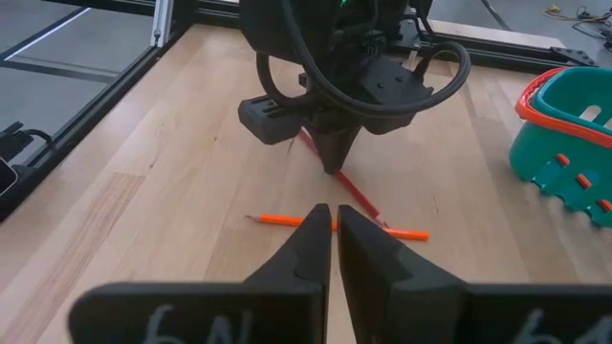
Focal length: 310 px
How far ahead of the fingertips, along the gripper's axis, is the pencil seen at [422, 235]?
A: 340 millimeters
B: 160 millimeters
B
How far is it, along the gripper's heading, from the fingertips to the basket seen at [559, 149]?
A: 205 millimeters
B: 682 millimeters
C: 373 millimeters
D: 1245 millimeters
A
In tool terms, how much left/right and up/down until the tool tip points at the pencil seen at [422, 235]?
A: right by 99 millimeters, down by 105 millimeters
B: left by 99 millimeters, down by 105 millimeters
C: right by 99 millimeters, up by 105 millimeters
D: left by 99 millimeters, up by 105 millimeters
A
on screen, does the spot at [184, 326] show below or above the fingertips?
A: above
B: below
B
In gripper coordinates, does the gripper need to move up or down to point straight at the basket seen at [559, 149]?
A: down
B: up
A
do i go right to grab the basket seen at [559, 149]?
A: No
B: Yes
B
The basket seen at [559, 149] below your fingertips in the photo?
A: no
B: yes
A
